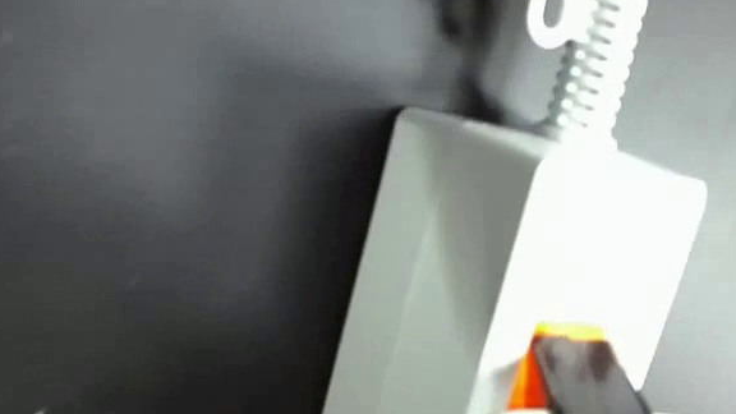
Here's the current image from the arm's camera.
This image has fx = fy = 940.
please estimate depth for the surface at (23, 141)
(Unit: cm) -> 13.5
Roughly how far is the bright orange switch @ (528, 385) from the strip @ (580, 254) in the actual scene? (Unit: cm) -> 2.4
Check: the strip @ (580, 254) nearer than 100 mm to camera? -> No.
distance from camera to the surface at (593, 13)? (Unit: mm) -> 171
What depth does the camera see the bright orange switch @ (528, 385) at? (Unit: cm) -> 15.9
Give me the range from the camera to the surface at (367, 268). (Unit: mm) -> 177
